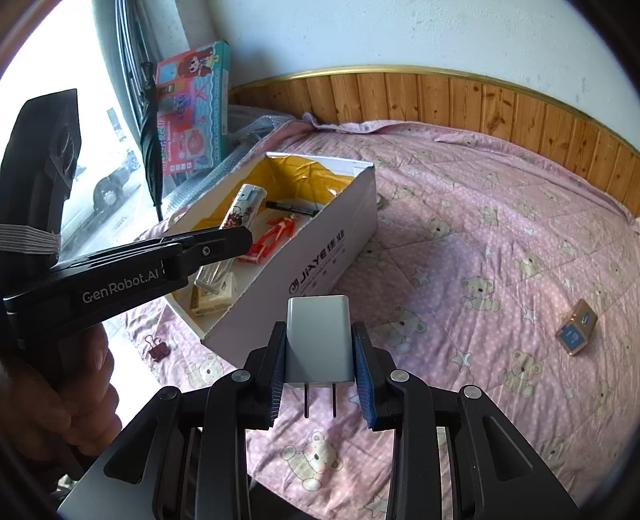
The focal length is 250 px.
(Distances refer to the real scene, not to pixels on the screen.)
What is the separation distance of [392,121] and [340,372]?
723 millimetres

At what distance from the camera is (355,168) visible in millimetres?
342

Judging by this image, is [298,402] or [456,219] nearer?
[298,402]

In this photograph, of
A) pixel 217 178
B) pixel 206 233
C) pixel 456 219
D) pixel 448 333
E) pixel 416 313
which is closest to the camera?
pixel 206 233

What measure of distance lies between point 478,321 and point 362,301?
0.159 meters

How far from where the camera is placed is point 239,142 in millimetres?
745

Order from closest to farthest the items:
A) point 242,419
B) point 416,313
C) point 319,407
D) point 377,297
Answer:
point 242,419 → point 319,407 → point 416,313 → point 377,297

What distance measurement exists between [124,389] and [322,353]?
41.0 centimetres

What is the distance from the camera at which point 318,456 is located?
0.195 m

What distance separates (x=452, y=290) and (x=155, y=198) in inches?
29.64

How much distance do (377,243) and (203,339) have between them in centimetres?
29.6

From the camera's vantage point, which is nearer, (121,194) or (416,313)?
(416,313)

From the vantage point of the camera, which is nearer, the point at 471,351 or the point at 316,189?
the point at 471,351

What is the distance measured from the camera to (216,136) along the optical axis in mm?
688

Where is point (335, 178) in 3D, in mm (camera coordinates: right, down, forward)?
(29, -140, 381)

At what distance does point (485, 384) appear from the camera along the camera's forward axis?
207mm

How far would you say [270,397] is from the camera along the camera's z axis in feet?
0.234

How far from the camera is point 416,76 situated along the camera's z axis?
47.9 centimetres

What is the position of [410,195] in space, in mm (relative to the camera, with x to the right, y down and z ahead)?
(181, -134, 443)

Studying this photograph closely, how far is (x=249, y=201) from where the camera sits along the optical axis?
161 millimetres

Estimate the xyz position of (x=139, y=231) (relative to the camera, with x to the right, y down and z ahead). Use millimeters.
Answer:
(-544, -100, 604)

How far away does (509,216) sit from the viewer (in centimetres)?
35.4

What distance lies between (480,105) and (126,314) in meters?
0.966
